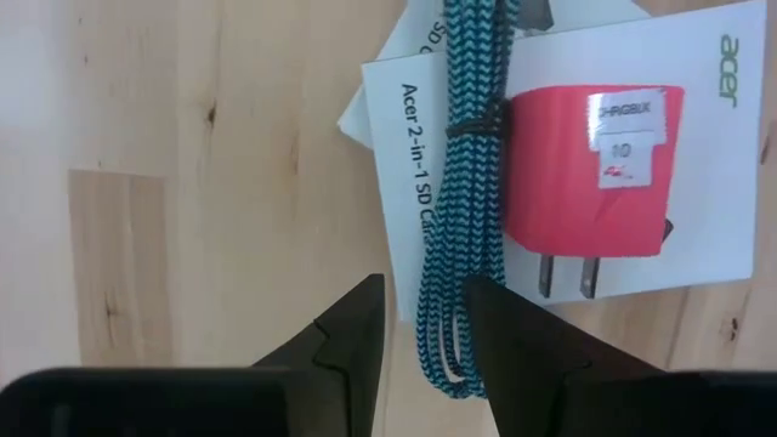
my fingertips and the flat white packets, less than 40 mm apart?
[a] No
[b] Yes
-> [a] No
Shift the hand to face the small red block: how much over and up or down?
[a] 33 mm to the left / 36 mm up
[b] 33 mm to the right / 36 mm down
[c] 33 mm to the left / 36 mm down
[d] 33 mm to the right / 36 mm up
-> [d] 33 mm to the right / 36 mm up
